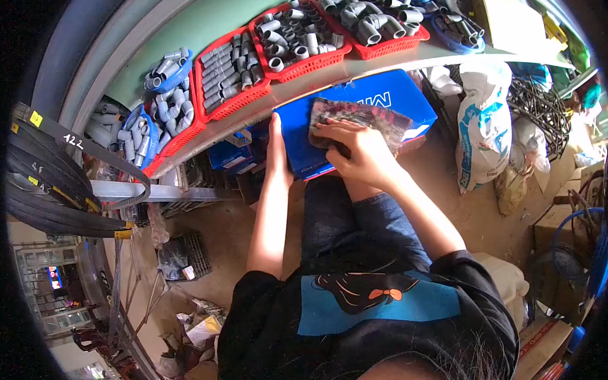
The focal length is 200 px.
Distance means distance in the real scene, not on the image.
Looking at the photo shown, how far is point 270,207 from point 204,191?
43.6 centimetres

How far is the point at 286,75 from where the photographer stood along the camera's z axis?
398mm

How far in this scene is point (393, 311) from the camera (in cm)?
17.9

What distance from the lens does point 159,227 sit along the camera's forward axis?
1015 millimetres

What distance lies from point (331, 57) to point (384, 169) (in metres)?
0.300

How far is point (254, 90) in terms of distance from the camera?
412 mm

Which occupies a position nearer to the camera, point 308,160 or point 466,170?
point 308,160

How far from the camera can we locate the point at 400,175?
282mm

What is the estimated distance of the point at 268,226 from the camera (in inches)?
14.29

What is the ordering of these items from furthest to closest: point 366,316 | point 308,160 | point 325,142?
point 308,160 > point 325,142 > point 366,316

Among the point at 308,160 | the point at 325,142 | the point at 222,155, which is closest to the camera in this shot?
the point at 325,142

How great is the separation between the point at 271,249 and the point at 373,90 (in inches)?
14.33

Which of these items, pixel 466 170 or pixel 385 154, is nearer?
pixel 385 154

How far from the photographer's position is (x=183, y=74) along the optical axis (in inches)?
16.81

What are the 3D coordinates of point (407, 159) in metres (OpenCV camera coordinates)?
(0.571, -0.168, 1.005)

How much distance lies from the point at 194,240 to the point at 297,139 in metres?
1.149

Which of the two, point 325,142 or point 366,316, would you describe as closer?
point 366,316

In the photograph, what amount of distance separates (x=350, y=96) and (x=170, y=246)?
132.2cm

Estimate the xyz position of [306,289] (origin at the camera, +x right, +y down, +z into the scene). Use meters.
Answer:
(0.003, 0.148, 0.273)

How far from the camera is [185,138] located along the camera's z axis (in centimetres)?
48.0

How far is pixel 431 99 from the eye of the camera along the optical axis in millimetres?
795

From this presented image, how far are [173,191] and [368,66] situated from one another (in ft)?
2.142

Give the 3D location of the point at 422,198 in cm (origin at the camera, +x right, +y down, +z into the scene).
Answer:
(18.3, 1.3, 27.5)
